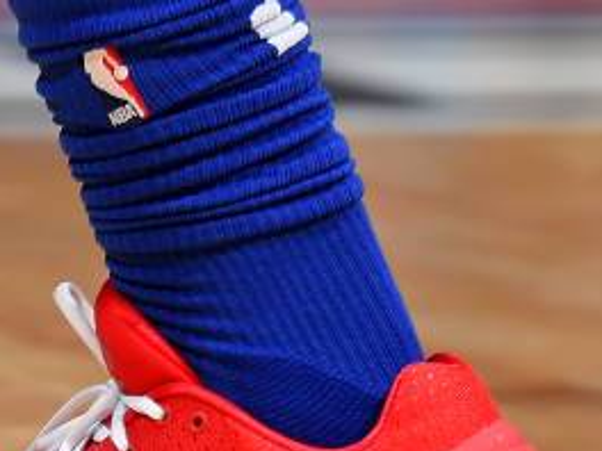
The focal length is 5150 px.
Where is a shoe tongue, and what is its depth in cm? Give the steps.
Pixel: (135, 347)
Endpoints: (99, 294), (165, 383)
Span in the image = √((165 - 99)² + (383 - 294)²) = 111 px
True span ≈ 4.0 cm
Depth = focal length · true span / span in the image = 5150 · 4.0 / 111 = 185.6 cm
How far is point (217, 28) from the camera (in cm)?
182.0
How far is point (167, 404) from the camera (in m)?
1.848
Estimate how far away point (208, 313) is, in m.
1.847
